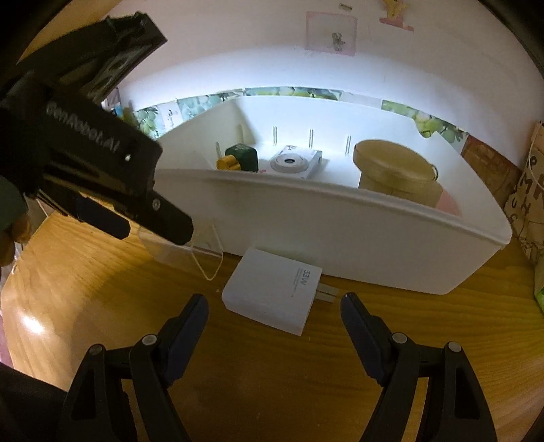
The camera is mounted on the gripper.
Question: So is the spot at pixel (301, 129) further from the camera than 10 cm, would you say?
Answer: Yes.

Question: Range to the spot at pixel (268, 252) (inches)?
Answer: Approx. 6.1 in.

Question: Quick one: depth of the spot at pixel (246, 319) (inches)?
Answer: Approx. 5.5 in.

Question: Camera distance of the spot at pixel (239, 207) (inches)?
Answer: Approx. 4.9 in.

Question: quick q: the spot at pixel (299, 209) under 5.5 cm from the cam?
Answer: No.

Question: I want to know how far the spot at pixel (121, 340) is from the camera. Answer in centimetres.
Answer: Approx. 12.3 cm.

